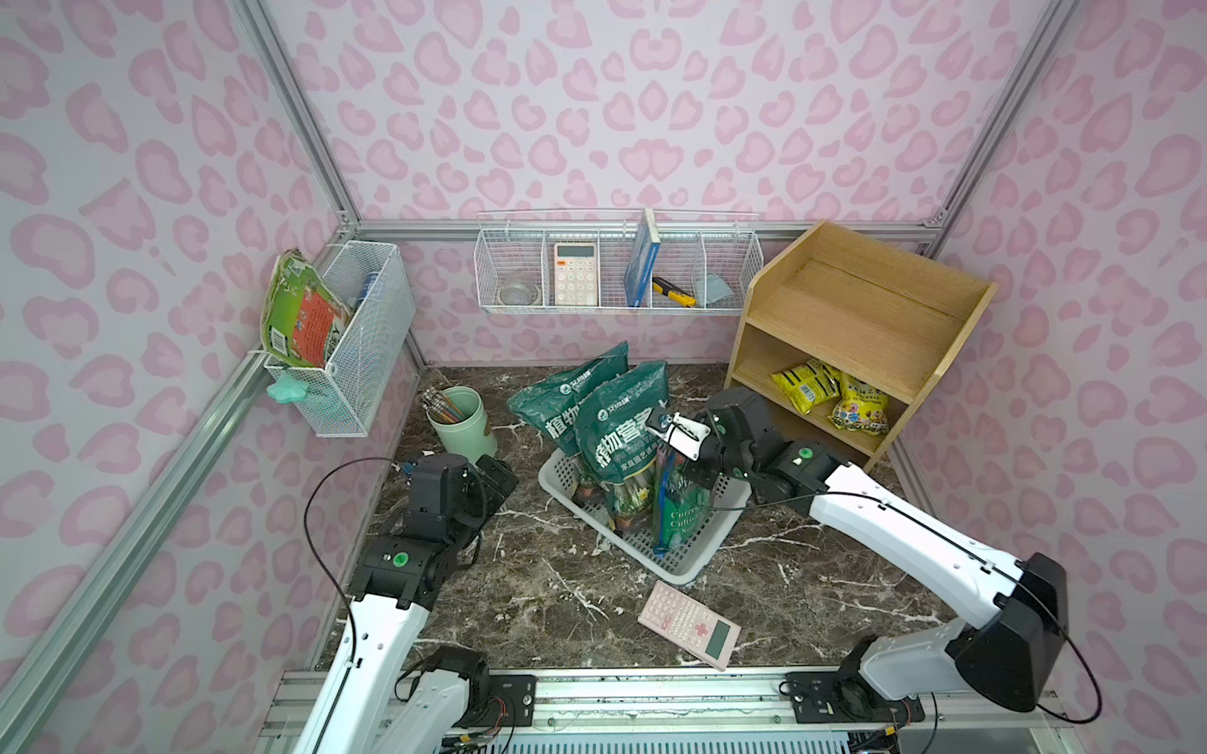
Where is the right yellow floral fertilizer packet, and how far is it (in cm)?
(862, 406), 85.1 cm
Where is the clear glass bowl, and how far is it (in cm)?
(510, 294), 98.4 cm
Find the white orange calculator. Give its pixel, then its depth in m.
(575, 263), 0.955 m
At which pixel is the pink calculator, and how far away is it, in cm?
(694, 626), 80.9 cm
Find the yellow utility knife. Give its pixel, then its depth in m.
(674, 293), 0.989 m
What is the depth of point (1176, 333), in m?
0.592
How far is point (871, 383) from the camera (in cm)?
76.1
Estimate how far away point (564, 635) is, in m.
0.813
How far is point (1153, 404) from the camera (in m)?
0.622
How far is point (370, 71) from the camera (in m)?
0.776
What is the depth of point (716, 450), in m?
0.642
